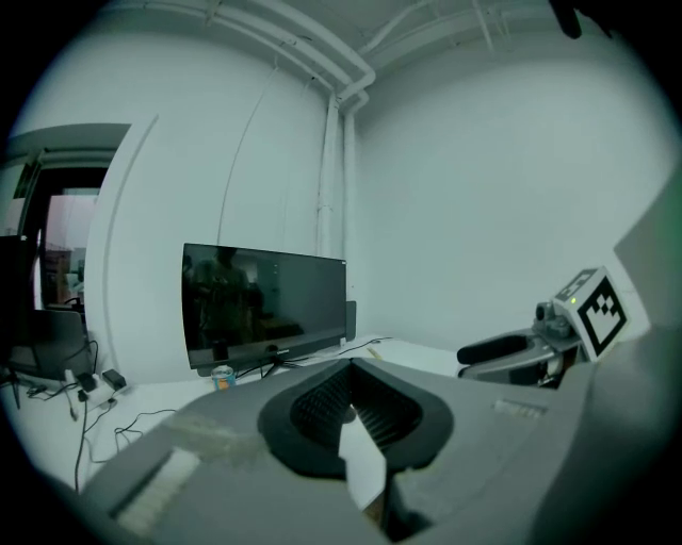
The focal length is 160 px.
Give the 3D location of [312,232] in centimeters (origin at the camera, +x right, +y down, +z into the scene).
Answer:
(-18.2, -24.5, 90.3)

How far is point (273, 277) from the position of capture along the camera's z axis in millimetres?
511

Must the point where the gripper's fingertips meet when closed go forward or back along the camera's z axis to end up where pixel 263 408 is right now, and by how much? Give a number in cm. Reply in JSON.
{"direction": "back", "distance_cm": 6.3}

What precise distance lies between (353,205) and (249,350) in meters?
0.985

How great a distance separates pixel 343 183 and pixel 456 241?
2.739ft

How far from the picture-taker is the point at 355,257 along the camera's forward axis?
3.329 feet

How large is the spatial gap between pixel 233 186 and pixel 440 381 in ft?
2.920

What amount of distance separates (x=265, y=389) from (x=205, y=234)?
2.392 ft

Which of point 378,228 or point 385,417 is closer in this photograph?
point 385,417

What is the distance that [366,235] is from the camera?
45.46 inches

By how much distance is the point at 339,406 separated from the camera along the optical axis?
3.31 inches

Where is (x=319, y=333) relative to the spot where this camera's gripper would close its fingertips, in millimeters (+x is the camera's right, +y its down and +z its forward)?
(-109, 186, 514)

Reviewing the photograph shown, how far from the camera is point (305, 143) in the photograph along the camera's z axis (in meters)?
0.860

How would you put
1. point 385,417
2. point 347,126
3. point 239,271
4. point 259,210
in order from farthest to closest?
point 347,126
point 259,210
point 239,271
point 385,417

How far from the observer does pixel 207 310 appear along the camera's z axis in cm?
36.9

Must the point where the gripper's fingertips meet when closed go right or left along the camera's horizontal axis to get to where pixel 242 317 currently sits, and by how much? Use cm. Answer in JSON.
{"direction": "left", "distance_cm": 32.0}

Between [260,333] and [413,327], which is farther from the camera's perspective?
[413,327]

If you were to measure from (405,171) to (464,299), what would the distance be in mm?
899

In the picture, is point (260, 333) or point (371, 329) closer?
point (260, 333)

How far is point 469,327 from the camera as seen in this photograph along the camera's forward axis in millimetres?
697

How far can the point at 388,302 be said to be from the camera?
1023 millimetres

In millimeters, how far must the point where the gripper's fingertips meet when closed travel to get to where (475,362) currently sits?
193

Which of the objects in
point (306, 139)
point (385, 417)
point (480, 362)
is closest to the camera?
point (385, 417)

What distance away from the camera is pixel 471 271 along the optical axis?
710 mm

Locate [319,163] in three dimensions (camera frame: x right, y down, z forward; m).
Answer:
(-0.167, -0.746, 0.941)

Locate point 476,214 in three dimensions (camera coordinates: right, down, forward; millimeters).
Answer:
(708, -323, 686)

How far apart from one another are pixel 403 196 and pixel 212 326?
1.186 m
